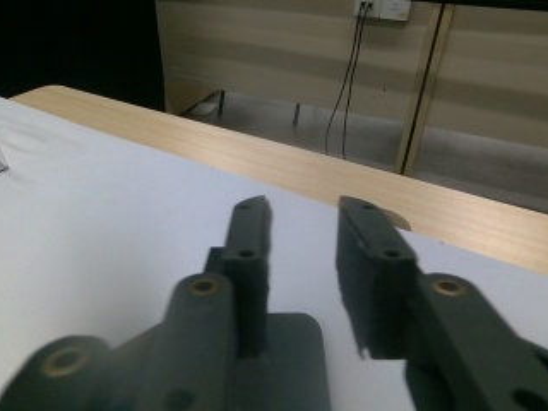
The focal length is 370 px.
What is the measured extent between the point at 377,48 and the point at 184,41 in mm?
804

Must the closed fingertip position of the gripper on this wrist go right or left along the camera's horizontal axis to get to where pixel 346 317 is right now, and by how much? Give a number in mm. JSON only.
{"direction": "right", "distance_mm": 35}

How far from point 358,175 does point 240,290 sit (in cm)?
31.0

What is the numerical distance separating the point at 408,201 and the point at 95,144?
0.313m

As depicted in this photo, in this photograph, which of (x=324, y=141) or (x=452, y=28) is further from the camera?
(x=324, y=141)

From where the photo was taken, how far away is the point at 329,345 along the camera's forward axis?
0.204 meters

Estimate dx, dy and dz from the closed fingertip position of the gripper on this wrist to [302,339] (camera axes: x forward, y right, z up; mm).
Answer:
(82, 7, -64)

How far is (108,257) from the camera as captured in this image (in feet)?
0.839

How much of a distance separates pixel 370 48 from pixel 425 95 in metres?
0.251

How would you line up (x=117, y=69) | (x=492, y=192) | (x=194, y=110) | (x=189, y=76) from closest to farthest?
(x=117, y=69)
(x=492, y=192)
(x=189, y=76)
(x=194, y=110)

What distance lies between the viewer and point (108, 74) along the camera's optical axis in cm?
114.3

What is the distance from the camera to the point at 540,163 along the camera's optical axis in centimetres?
160.1

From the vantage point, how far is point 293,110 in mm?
2111

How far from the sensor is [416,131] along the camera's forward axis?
4.545 feet

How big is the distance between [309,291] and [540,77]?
1.295 metres

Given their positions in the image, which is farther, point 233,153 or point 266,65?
point 266,65

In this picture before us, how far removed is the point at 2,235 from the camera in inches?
10.77

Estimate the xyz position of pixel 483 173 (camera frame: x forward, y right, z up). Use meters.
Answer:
(1.554, 0.874, 0.132)

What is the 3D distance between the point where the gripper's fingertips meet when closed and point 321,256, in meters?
0.148

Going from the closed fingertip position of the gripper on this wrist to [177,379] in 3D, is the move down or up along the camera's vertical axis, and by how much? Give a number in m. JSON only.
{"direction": "down", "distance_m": 0.017}

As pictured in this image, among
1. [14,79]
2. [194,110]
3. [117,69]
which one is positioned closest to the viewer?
[14,79]

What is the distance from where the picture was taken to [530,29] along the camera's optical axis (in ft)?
3.577

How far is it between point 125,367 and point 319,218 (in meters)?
0.233

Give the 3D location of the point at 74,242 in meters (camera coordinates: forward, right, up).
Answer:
(0.268, -0.145, -0.027)

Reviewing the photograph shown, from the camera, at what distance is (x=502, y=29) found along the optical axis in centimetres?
111.8

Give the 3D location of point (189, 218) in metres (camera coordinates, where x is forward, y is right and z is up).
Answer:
(0.287, -0.066, -0.010)

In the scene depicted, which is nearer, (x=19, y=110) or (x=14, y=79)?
(x=19, y=110)
